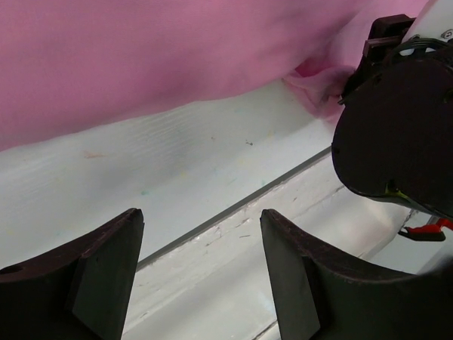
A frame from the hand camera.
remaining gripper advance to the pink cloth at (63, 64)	6.0 centimetres.
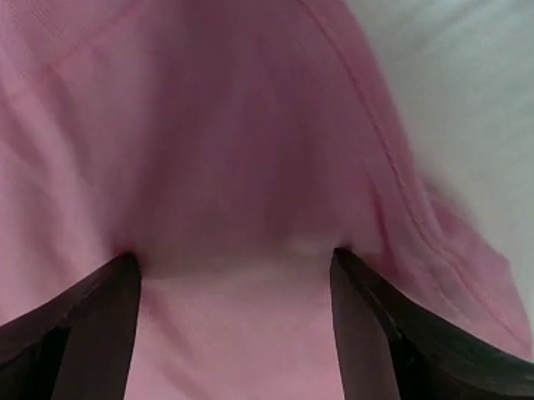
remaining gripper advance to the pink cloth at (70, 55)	2.0 centimetres.
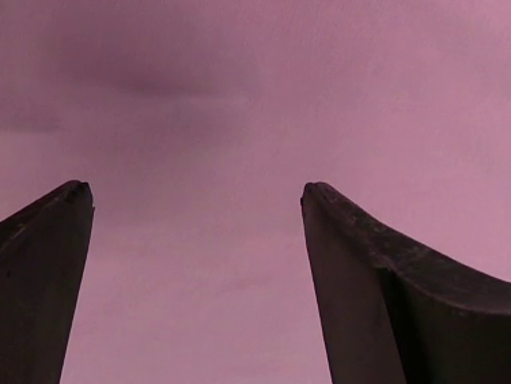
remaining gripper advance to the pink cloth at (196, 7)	5.0 centimetres.
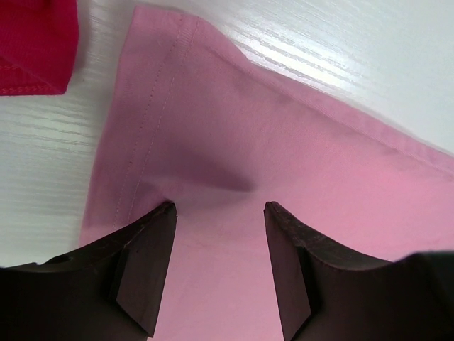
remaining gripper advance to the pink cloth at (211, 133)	1.9 centimetres.
